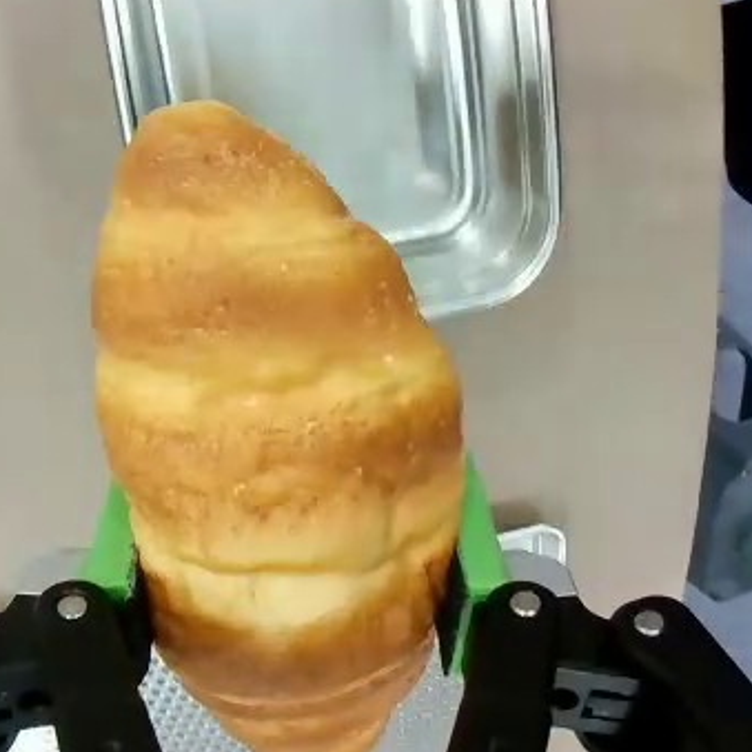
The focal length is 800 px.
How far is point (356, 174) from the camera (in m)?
0.29
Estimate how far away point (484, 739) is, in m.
0.07
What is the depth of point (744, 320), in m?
1.41
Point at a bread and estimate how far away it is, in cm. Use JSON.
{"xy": [278, 384], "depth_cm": 10.1}
